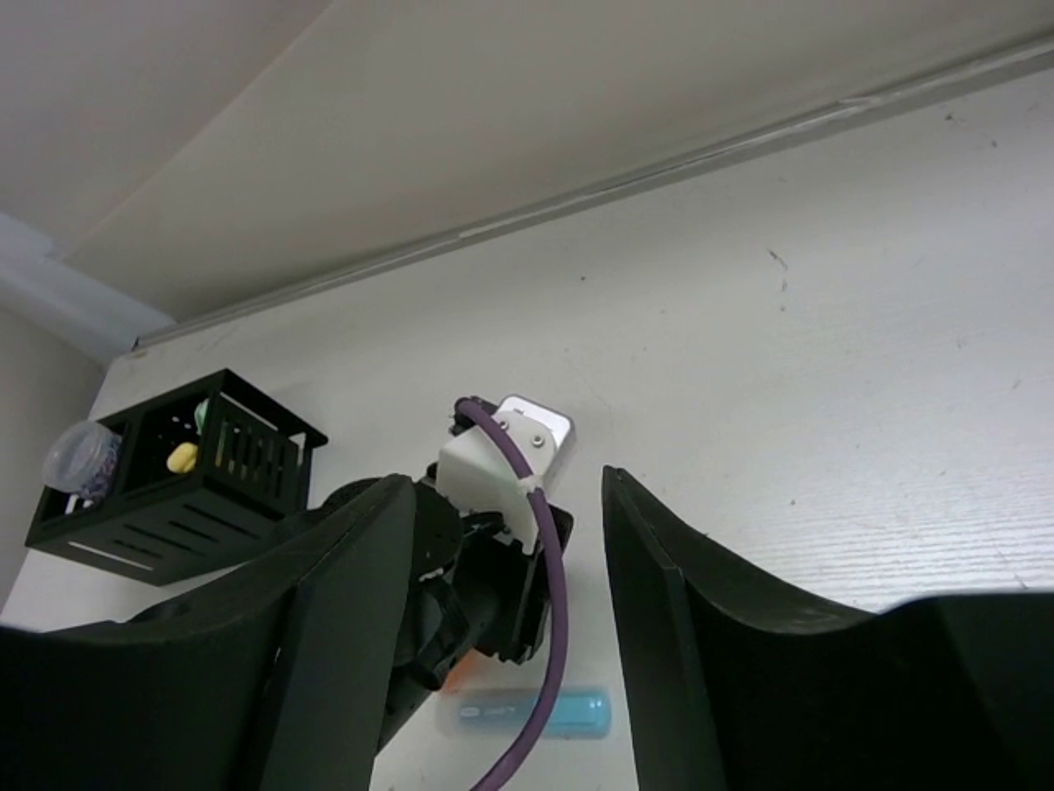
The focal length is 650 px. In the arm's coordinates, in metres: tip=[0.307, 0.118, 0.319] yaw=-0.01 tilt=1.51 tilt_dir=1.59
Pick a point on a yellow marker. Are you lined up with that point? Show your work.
Yellow marker: pixel (181, 462)
Where the gripper would land, going straight down: (738, 710)
Gap right in the image ≈ -0.340 m
Gap up in the image ≈ 0.171 m
Image right, in the arm's axes = (cos(yaw), sin(yaw)) = (cos(-0.01), sin(-0.01)) = (1.000, -0.010)
Image up, in the arm's axes = (-sin(yaw), cos(yaw)) = (0.010, 1.000)
Move = gap right × image right + gap up × image up = -0.340 × (1.000, -0.010) + 0.171 × (0.010, 1.000) = (-0.338, 0.174) m
Goal = tip + move = (0.307, 0.118) + (-0.338, 0.174) = (-0.031, 0.292) m
Distance to move = √((-0.338)² + 0.174²) = 0.380 m
Lined up (within 0.02 m)? 0.380 ≥ 0.02, so no
